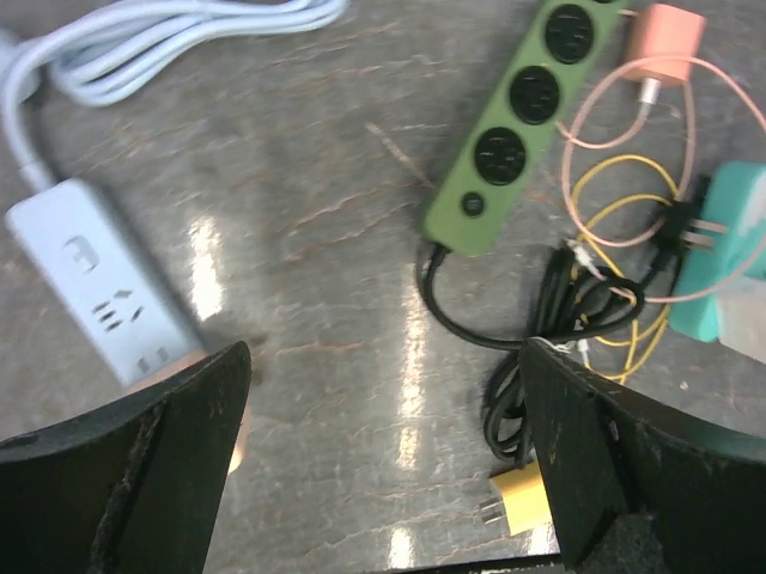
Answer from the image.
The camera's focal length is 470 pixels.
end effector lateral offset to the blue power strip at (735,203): 25cm to the right.
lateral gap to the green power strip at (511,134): 8cm to the right.
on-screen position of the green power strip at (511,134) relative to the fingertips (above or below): Above.
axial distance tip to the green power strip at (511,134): 18cm.
